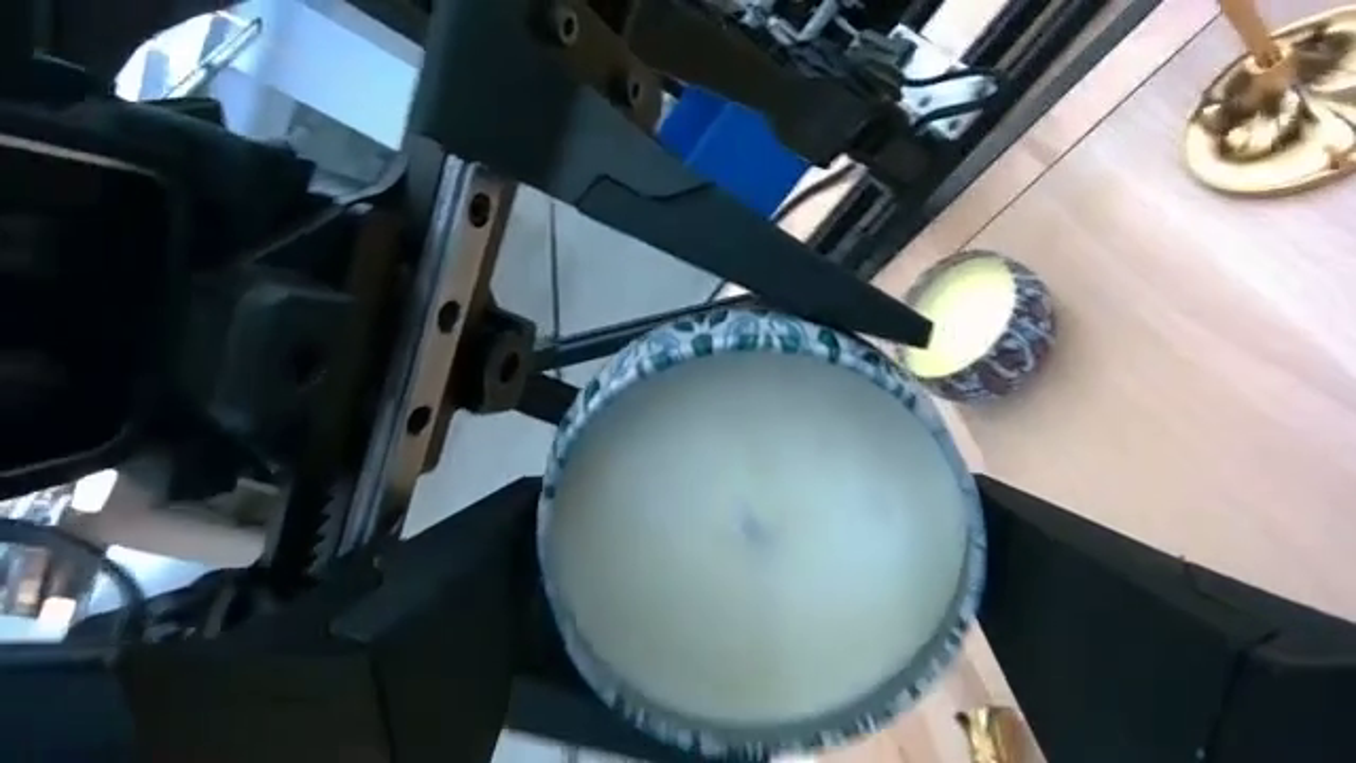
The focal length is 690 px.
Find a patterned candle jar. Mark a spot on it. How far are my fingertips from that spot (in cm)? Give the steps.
Where the fingertips would meet: pixel (747, 502), depth ~ 10.9 cm
Patterned candle jar: pixel (759, 522), depth ~ 9.1 cm
Ahead = object depth - fingertip depth = 9.1 - 10.9 = -1.8 cm
Right of the fingertips ~ 0.0 cm
Down from the fingertips ~ 0.0 cm
Straight-line distance = sqrt(ahead**2 + right**2 + down**2) = sqrt((-1.8)**2 + 0.0**2 + 0.0**2) = 1.8 cm
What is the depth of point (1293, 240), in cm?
22.2
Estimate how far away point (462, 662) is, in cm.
7.6
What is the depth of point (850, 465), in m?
0.089
